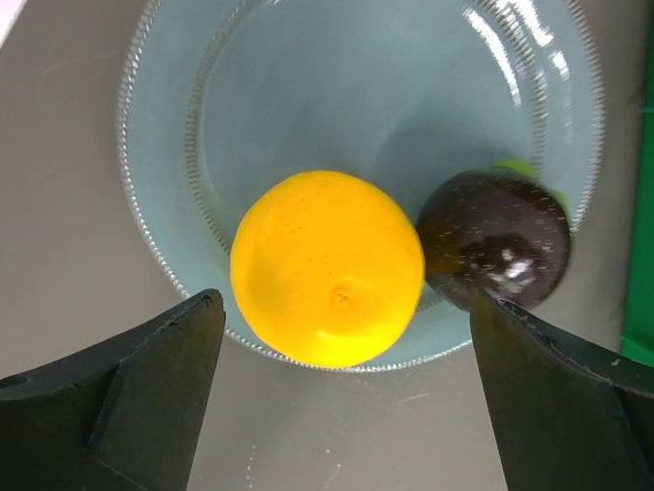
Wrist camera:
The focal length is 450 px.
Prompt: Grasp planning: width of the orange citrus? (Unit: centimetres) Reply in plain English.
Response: About 7.2 cm.

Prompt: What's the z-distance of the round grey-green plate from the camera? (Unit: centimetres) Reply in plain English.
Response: 20.0 cm or so.

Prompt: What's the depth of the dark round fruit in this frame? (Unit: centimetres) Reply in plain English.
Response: It's 17.0 cm away.

